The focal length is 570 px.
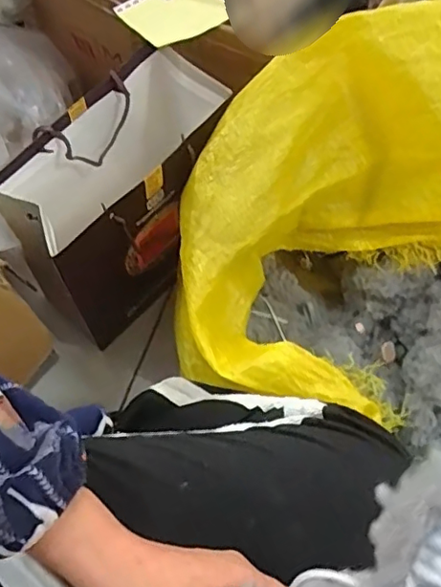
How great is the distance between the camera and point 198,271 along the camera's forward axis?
22.58 inches

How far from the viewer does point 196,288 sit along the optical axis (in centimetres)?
56.7

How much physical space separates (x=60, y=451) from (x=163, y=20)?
1.892ft

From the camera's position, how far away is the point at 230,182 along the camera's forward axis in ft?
1.972

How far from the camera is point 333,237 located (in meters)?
0.713

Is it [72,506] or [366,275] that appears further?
[366,275]

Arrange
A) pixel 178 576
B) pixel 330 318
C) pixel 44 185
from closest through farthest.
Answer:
pixel 178 576, pixel 44 185, pixel 330 318

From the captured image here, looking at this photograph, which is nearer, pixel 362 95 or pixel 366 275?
pixel 362 95

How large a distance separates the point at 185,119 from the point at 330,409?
1.425 feet

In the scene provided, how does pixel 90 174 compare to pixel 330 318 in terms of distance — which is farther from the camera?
pixel 330 318

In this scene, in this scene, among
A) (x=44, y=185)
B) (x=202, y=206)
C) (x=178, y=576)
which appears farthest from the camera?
(x=44, y=185)

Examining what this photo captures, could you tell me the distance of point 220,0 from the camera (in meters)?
0.729

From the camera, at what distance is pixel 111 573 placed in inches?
11.44

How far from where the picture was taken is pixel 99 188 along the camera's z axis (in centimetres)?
73.4

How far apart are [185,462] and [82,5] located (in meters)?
0.629

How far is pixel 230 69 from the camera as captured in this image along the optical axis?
0.725m

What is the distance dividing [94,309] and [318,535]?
18.41 inches

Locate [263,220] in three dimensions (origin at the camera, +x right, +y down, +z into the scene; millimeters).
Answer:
(44, -75, 589)

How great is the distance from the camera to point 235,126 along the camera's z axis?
2.020 feet

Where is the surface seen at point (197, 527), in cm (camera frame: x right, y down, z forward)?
(-1.4, 13.6, 33.7)

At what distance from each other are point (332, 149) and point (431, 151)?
0.102 metres

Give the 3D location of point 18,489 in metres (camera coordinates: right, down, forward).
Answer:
(-0.099, 0.096, 0.278)
